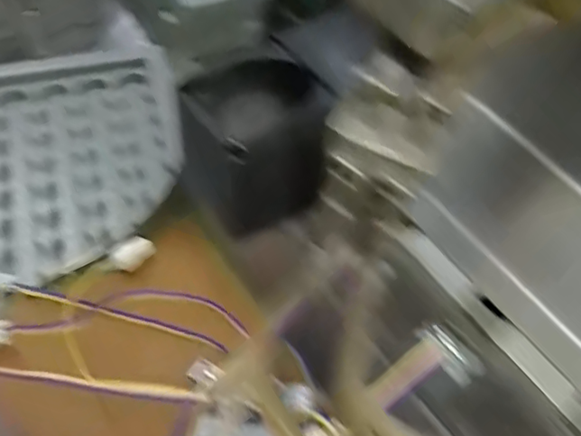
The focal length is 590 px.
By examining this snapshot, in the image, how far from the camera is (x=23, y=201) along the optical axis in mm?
489

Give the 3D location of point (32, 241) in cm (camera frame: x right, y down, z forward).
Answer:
(-20.1, 1.9, 45.9)

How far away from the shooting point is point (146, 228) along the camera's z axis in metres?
0.39

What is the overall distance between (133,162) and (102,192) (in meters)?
0.04

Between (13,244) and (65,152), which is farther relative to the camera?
(65,152)

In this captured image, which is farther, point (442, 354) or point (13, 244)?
point (13, 244)

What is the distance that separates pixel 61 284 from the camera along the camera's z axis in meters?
0.38

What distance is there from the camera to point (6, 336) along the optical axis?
33.4 cm

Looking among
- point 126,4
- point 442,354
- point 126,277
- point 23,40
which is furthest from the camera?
point 126,4

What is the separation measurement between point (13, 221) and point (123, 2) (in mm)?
498

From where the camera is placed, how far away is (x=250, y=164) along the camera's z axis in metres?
0.23

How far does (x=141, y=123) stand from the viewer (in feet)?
1.80

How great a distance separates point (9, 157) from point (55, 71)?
106mm

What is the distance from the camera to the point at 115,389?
303 mm

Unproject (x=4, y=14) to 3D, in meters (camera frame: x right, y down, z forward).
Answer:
(-0.304, -0.216, 0.628)

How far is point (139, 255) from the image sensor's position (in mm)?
391

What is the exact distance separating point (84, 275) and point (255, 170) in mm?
193

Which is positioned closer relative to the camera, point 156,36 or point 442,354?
point 442,354

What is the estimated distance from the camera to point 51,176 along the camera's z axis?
0.50m

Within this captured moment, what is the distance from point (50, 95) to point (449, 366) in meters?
0.49

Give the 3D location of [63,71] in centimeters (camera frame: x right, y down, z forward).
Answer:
(-21.9, -14.2, 57.0)

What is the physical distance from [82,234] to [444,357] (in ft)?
1.14

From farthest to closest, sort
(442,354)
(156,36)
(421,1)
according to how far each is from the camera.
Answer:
1. (156,36)
2. (442,354)
3. (421,1)
